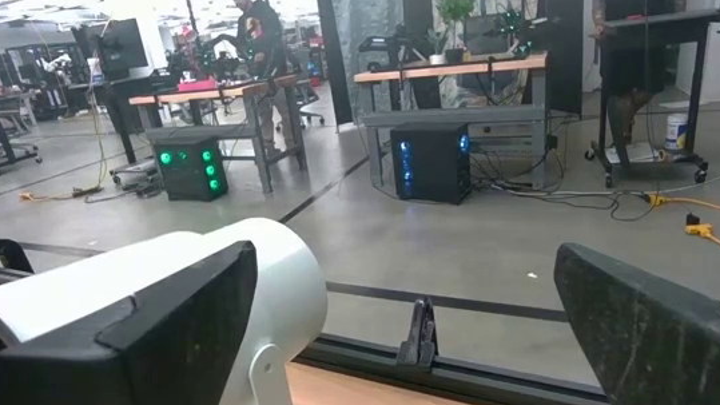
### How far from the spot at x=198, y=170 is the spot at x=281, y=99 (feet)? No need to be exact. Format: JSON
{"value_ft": 3}

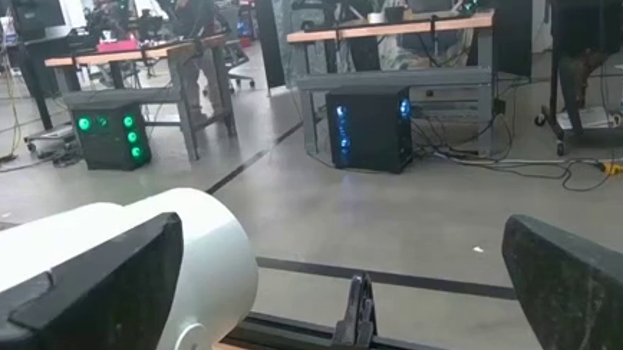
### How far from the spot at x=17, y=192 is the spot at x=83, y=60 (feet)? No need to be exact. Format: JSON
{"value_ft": 3}

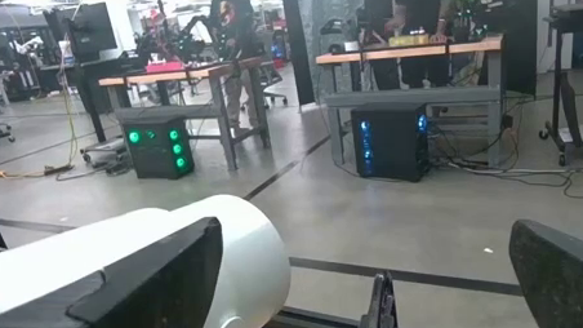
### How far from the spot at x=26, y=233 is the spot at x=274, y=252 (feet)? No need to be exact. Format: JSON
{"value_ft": 10}

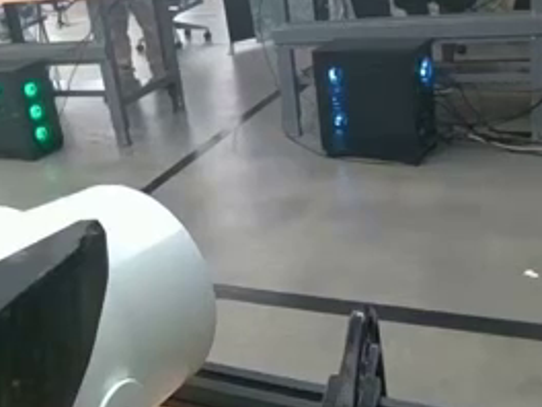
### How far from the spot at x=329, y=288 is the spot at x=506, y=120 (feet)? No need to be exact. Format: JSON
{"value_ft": 5}

